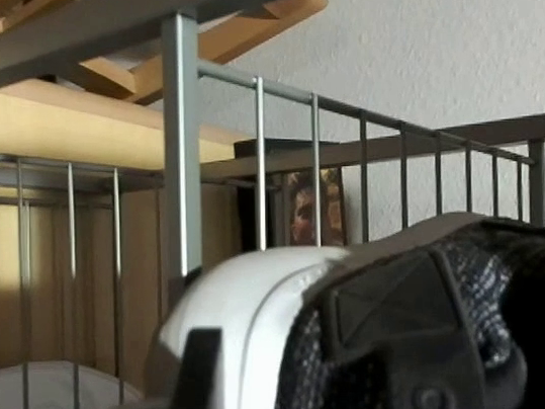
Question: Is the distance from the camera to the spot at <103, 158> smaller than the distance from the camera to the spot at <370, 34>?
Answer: yes

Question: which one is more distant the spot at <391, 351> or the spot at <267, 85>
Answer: the spot at <267, 85>

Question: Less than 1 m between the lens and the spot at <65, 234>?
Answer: yes

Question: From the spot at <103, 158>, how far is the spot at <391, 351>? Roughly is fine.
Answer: 0.58 m

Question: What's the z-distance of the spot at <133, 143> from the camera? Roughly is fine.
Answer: 0.73 m

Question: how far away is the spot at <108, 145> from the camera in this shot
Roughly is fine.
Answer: 0.71 m

